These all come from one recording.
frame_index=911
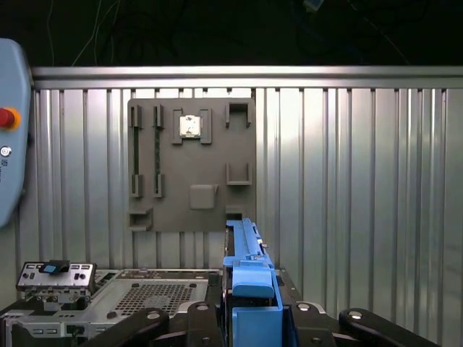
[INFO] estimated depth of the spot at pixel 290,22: 1298 mm.
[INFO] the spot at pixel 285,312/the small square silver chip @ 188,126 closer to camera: The spot at pixel 285,312.
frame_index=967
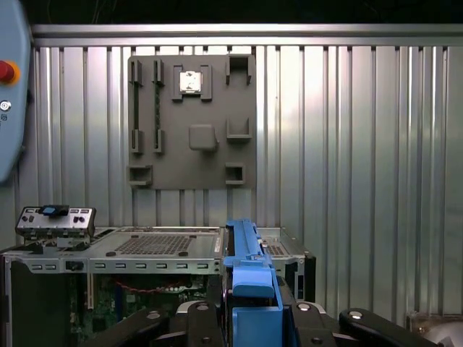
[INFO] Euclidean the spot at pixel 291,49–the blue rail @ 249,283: 447 mm.
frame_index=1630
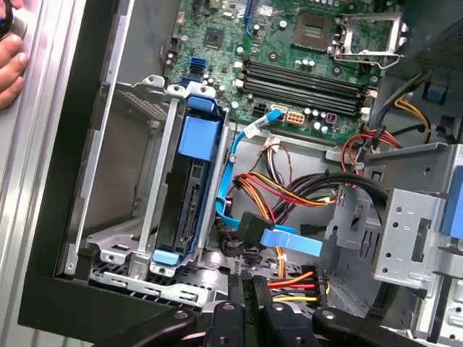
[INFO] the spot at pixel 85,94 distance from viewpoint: 178 mm.
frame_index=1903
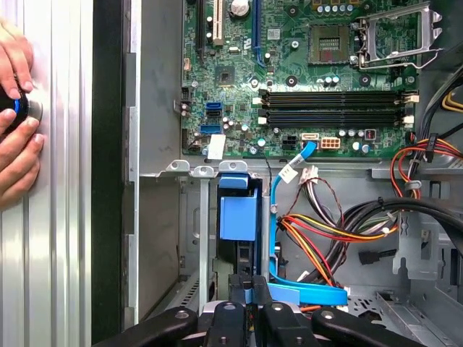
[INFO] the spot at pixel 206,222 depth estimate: 177 mm.
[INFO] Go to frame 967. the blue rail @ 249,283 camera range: 119 mm.
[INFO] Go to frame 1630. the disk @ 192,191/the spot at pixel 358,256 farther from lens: The spot at pixel 358,256.
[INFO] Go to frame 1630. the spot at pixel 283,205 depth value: 283 mm.
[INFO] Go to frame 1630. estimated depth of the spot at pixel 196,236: 204 mm.
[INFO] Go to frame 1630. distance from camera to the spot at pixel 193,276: 202 mm.
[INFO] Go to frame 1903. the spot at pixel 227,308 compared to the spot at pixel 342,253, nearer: The spot at pixel 227,308.
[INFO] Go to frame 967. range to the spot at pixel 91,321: 462 mm.
